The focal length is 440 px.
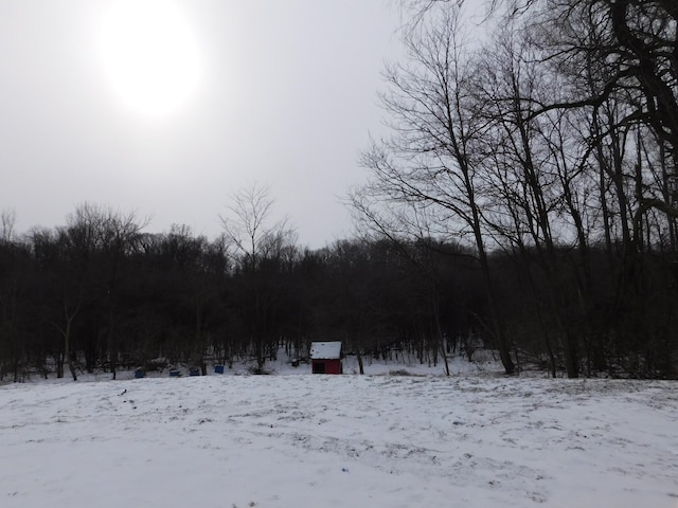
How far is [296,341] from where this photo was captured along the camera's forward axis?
1993 inches

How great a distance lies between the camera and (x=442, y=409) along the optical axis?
6801mm

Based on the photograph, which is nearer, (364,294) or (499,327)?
(499,327)

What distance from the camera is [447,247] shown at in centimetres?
1711

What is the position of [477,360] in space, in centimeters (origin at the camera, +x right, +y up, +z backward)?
(1153, -888, -3638)

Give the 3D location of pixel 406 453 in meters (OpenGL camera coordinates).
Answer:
(0.74, -2.20, -4.81)

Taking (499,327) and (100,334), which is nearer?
(499,327)

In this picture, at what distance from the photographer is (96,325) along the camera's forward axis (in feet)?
128

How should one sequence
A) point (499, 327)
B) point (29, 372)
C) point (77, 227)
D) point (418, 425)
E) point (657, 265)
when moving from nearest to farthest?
1. point (418, 425)
2. point (657, 265)
3. point (499, 327)
4. point (29, 372)
5. point (77, 227)

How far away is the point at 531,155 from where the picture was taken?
1209cm

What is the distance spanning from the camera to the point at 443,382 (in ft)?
31.0

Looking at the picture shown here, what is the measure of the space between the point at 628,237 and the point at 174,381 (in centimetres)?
1181

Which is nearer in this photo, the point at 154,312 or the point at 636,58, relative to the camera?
the point at 636,58

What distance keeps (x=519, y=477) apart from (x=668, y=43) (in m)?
6.13

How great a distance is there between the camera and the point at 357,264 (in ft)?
177

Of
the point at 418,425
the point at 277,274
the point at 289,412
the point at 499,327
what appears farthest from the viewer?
the point at 277,274

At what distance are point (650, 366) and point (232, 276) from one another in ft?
152

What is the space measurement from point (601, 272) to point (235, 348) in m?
38.0

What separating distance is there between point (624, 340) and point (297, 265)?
180ft

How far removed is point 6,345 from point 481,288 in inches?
1800

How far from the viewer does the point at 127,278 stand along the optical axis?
41.6 meters

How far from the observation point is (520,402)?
22.9 ft

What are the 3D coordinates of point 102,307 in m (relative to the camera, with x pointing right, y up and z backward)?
(-21.11, -4.77, -38.91)
